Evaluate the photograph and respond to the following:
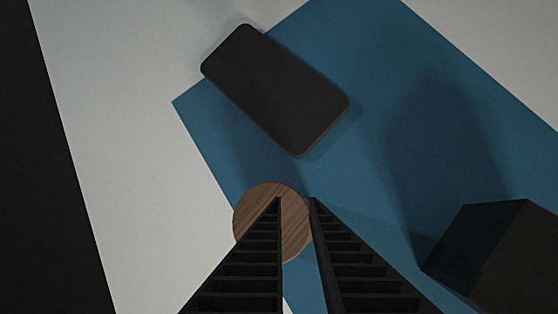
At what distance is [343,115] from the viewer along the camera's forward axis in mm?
226

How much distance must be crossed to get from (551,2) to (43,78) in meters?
2.05

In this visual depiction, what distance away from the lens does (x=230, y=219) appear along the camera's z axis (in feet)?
0.76

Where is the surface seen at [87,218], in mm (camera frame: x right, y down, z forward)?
(-895, 287, 1156)

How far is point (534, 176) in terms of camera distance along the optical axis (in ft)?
0.62

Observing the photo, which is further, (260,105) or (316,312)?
(260,105)

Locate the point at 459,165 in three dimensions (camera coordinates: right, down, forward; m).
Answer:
(0.147, 0.007, 0.201)

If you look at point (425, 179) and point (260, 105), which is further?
point (260, 105)

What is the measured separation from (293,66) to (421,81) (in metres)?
0.12

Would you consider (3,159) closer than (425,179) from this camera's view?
No

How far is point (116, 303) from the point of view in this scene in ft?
0.77

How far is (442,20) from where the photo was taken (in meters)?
0.23

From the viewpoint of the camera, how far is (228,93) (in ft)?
0.83

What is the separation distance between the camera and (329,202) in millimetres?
215

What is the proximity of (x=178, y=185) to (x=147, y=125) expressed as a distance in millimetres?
82

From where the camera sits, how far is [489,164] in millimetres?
197
